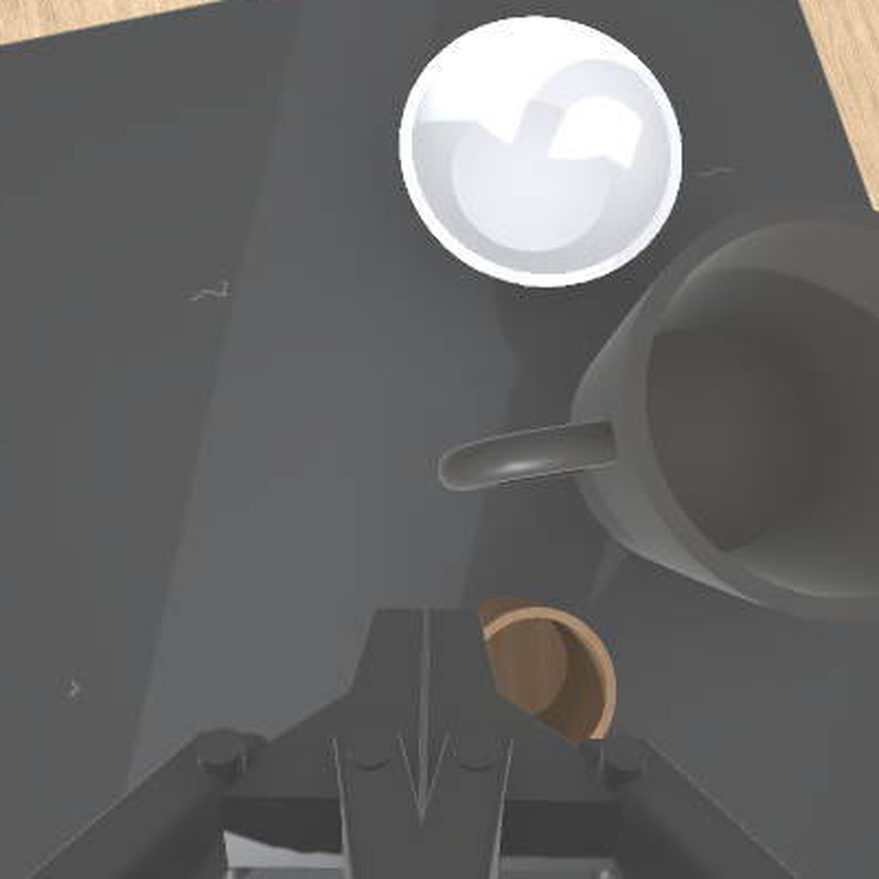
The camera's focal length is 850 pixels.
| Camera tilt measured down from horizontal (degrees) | 83 |
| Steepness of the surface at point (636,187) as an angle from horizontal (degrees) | 51 |
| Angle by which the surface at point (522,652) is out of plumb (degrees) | 90 |
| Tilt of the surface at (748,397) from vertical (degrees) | 90 |
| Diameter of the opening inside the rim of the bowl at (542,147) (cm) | 7.4 |
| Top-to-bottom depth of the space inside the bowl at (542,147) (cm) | 1.9 |
